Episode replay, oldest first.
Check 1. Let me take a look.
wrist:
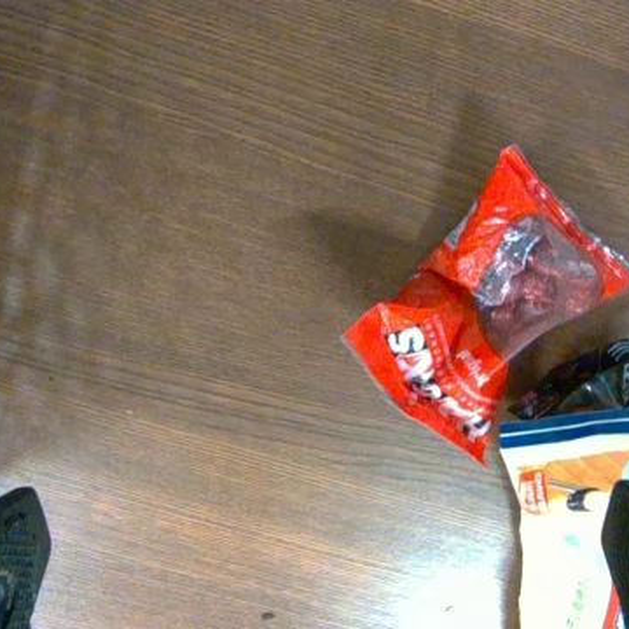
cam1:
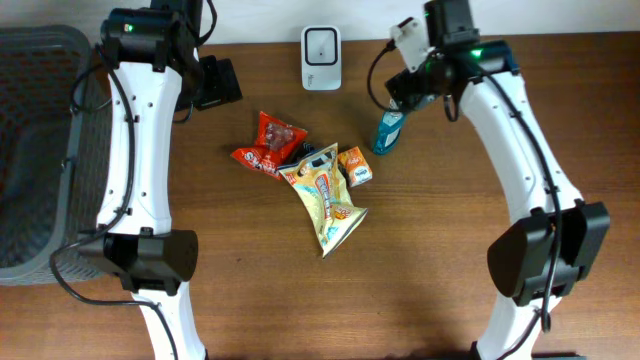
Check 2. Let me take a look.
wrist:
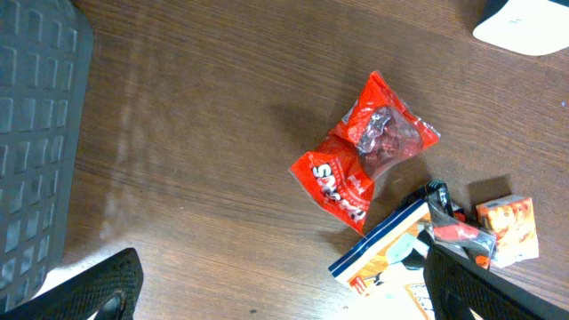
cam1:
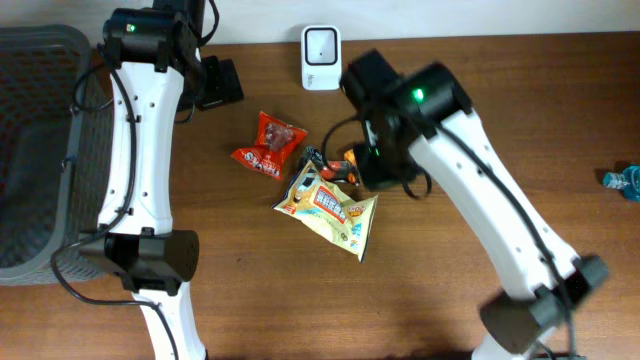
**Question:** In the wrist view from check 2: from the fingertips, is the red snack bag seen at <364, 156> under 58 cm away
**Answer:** yes

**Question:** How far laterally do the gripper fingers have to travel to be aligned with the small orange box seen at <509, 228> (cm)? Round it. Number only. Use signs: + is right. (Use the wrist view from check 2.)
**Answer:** +26

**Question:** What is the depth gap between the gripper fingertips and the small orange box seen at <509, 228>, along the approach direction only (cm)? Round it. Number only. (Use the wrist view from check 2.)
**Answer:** 19

